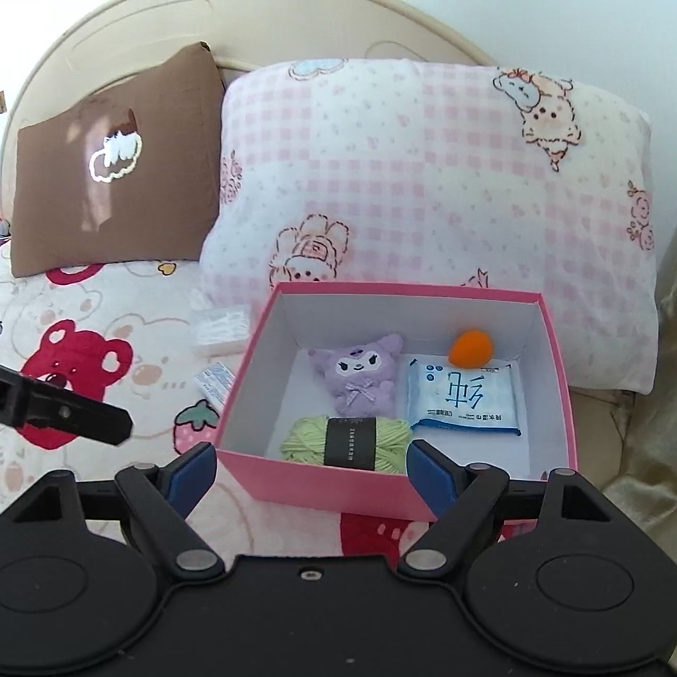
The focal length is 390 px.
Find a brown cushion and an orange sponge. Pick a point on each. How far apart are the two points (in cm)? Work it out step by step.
Brown cushion: pixel (150, 205), depth ≈ 57.0 cm
Orange sponge: pixel (471, 351), depth ≈ 38.2 cm
Difference across the image ≈ 50.2 cm
Depth difference = 57.0 - 38.2 = 18.8 cm
Straight-line distance = √(difference across the image² + depth difference²) = √(50.2² + 18.8²) = 53.6 cm
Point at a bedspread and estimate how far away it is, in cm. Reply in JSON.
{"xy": [103, 332], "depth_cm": 56.2}
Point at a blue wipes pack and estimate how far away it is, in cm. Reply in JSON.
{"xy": [444, 396], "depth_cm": 38.1}
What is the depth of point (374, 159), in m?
0.412
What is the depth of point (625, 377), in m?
0.381
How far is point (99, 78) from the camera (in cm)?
54.7
